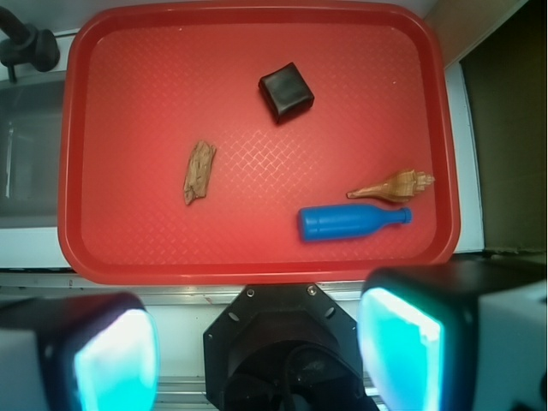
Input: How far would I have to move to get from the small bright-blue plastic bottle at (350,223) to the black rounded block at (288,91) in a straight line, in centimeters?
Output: 14.2 cm
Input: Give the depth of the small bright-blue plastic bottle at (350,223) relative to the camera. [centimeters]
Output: 26.6 cm
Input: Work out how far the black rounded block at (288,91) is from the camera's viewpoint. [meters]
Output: 0.274 m
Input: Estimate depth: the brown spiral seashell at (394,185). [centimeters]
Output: 27.6 cm
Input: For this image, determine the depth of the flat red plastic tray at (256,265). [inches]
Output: 11.0 in
